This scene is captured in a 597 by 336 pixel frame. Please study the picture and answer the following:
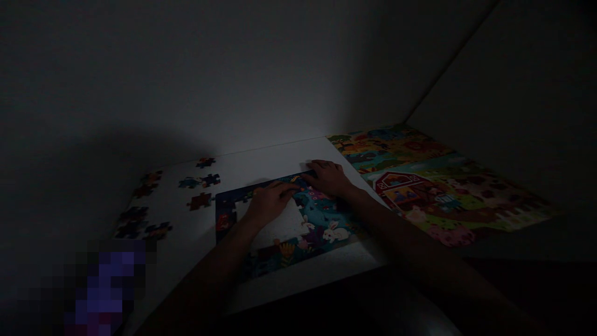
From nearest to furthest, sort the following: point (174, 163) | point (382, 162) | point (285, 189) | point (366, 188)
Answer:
point (285, 189), point (366, 188), point (382, 162), point (174, 163)

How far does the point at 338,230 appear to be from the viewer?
0.285 m

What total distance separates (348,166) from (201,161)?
0.451 meters

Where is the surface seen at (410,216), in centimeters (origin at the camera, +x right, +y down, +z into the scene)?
(23.5, 13.1, 29.7)

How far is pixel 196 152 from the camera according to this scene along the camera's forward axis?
47.4 cm

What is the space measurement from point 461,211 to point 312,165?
341 mm

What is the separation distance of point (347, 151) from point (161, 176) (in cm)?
56.7

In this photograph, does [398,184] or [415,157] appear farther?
[415,157]

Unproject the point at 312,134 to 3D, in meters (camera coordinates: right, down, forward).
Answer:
(0.056, -0.158, 0.504)

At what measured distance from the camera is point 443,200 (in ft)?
1.054

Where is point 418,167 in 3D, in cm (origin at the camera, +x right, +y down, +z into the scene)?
(33.2, -0.3, 39.3)

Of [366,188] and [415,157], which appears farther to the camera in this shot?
[415,157]

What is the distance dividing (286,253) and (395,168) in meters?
0.375

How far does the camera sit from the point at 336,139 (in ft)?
1.649

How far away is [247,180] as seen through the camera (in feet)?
1.285

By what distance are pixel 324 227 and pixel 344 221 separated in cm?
4.4

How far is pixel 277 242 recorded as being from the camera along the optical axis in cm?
27.6

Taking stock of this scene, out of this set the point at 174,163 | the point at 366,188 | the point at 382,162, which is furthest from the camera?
the point at 174,163

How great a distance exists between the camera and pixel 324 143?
1.596ft

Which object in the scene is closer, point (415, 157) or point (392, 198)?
point (392, 198)

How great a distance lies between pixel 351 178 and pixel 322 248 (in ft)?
0.711

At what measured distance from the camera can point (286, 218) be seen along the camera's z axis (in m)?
0.312

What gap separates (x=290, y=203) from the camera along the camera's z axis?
0.336m
